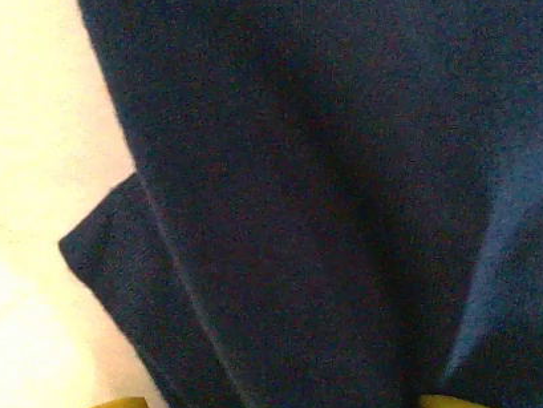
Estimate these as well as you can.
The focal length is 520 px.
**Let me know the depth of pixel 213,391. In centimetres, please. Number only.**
9.0

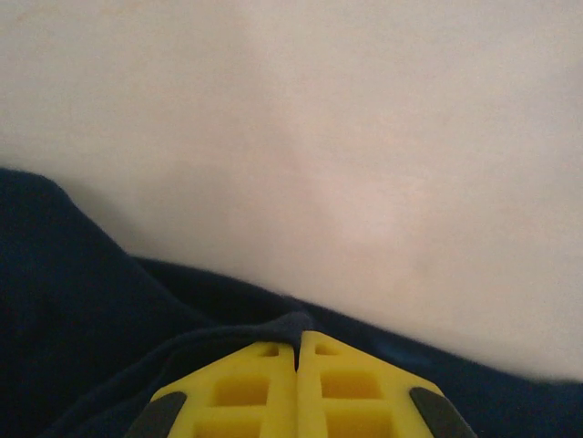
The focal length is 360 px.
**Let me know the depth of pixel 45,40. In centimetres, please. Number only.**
11.3

